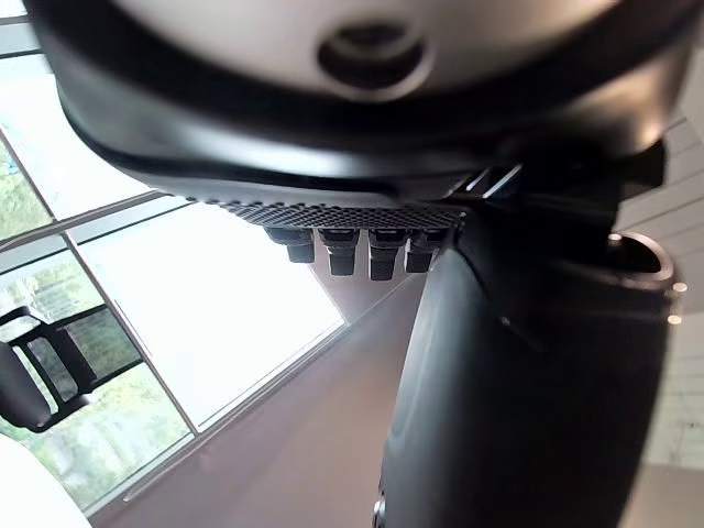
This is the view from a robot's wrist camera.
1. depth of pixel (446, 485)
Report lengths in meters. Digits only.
0.06
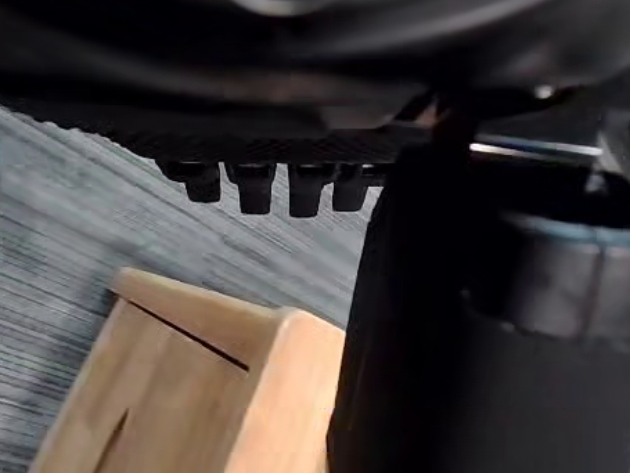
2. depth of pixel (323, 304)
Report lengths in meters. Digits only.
0.88
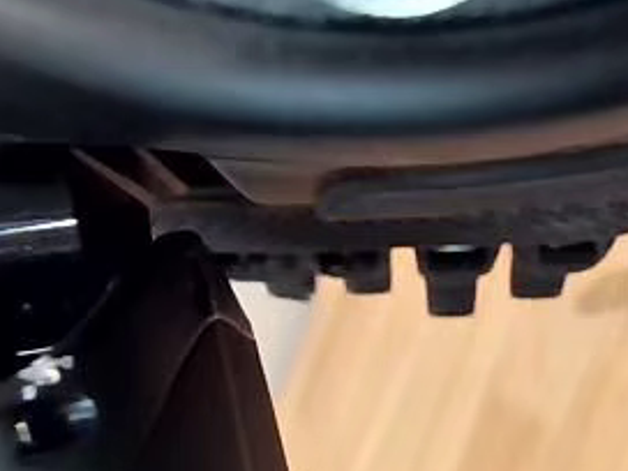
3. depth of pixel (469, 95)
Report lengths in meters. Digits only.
0.05
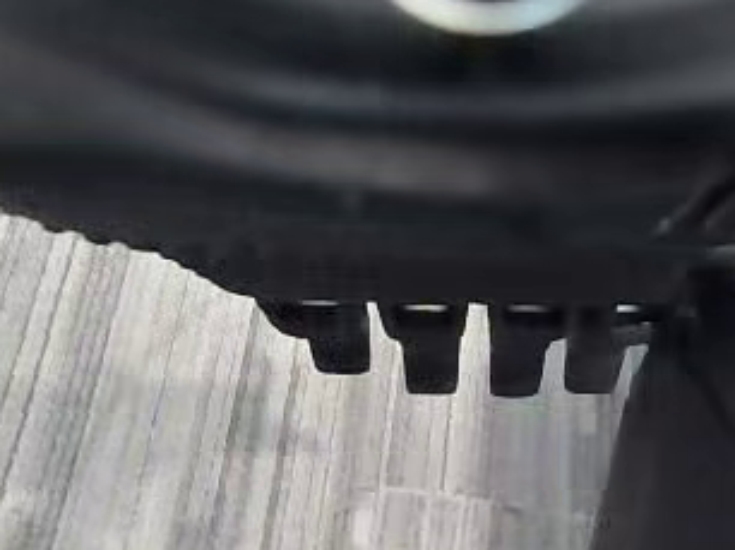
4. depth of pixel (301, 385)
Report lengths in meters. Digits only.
0.63
